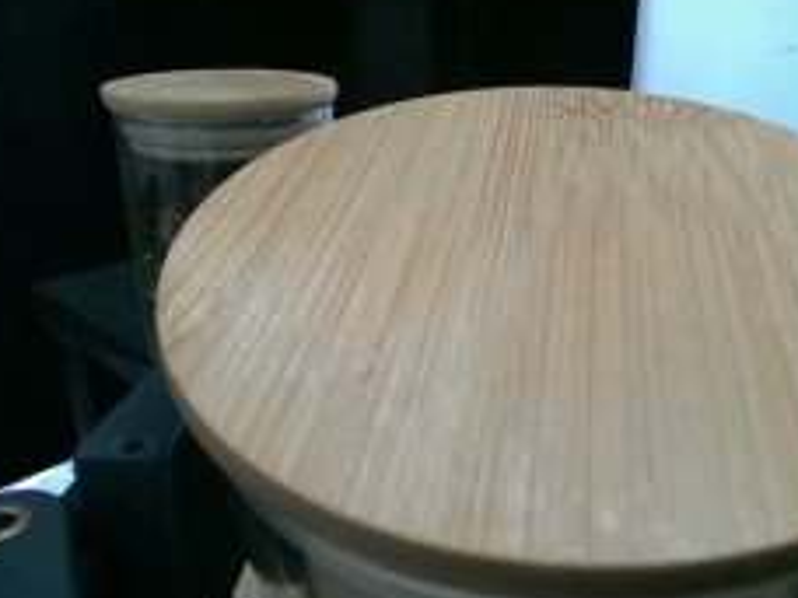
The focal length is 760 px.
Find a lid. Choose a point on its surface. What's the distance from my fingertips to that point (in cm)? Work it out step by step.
Where the fingertips would meet: at (523, 357), depth ≈ 11.2 cm
Lid: at (190, 96), depth ≈ 20.5 cm
Forward = object depth − fingertip depth = 20.5 − 11.2 = 9.3 cm
Right of the fingertips ≈ -8.2 cm
Down from the fingertips ≈ -6.5 cm
Straight-line distance = √(forward² + right² + down²) = √(9.3² + (-8.2)² + (-6.5)²) = 14.0 cm
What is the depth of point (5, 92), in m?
1.04
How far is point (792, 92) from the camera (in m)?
1.62
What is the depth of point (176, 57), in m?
1.20
